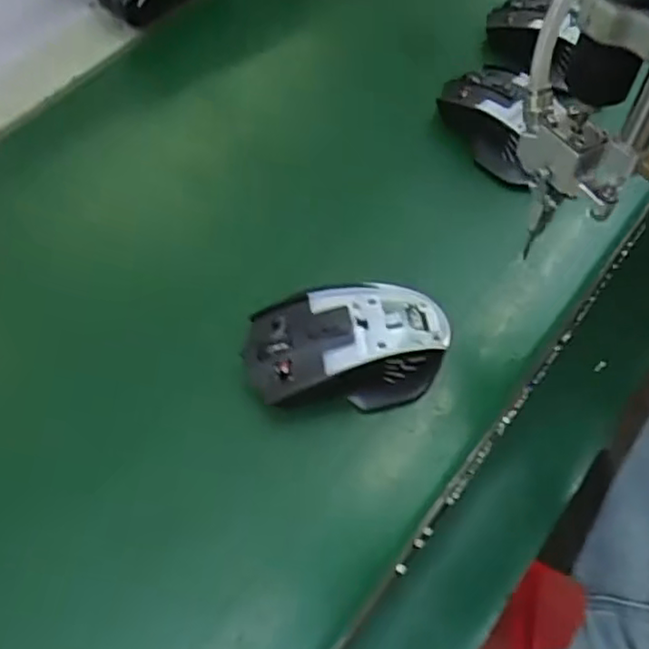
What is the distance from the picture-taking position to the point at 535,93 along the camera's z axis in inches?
10.90

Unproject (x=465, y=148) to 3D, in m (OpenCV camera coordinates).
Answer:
(0.102, -0.127, 0.456)

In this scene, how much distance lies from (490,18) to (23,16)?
0.379 metres

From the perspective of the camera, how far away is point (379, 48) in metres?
0.720

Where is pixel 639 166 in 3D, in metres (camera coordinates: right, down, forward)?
(0.127, -0.064, 0.246)

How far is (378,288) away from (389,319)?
2.1cm

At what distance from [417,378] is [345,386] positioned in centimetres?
4.2

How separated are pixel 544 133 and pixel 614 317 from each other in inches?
5.89

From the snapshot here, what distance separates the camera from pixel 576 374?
0.369 metres

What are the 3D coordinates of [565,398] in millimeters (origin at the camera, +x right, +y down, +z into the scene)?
(140, 43, 365)

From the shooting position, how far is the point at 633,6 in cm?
20.9

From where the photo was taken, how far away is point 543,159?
283mm

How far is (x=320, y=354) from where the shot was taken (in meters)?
0.362

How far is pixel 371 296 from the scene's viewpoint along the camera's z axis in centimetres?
37.7

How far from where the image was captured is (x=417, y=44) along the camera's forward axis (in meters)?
0.719

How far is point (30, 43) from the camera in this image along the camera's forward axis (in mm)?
547
